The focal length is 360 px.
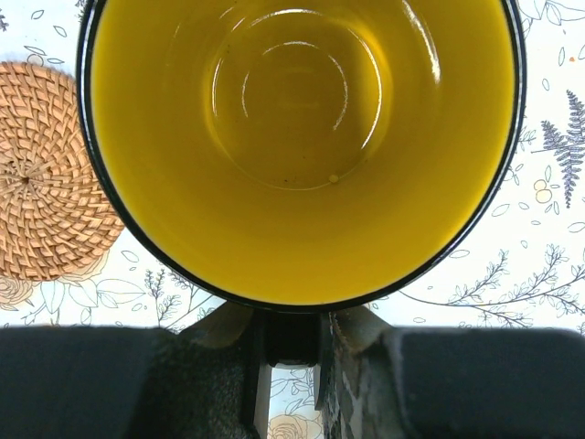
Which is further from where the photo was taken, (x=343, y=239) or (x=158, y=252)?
(x=343, y=239)

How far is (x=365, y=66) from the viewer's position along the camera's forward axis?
0.131 metres

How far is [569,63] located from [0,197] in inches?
11.65

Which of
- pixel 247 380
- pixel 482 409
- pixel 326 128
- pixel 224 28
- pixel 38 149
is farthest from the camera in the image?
pixel 38 149

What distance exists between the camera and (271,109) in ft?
0.462

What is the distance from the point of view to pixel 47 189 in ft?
0.584

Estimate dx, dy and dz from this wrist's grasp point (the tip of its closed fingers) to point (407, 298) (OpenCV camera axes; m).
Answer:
(0.062, 0.023, 0.048)

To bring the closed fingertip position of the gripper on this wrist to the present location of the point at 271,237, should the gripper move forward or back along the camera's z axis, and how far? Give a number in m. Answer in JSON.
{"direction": "back", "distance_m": 0.046}

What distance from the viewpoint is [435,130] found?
0.097m

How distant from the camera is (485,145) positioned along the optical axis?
78 millimetres

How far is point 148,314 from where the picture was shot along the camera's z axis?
0.194 meters

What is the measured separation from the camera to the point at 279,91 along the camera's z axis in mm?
139

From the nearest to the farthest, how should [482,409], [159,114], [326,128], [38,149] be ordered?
[482,409] → [159,114] → [326,128] → [38,149]

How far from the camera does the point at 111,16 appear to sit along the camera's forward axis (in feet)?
0.231

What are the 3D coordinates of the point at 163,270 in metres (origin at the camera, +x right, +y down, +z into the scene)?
(-0.071, 0.025, 0.191)

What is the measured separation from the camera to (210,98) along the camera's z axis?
0.131 m

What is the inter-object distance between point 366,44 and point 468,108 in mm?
60

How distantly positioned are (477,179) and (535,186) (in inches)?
5.69

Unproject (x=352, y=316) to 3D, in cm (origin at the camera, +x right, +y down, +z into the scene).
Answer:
(1.4, 2.3, 8.7)

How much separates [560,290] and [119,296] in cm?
24.6

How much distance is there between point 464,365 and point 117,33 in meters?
0.085

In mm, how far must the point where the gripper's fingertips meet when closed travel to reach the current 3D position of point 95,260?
113

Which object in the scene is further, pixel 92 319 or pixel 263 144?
pixel 92 319

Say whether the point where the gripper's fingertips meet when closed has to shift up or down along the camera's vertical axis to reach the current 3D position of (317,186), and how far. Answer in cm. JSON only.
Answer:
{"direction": "up", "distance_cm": 3.4}

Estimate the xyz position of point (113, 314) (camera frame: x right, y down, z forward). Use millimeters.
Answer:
(-99, 49, 194)

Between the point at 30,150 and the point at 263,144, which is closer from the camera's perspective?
the point at 263,144
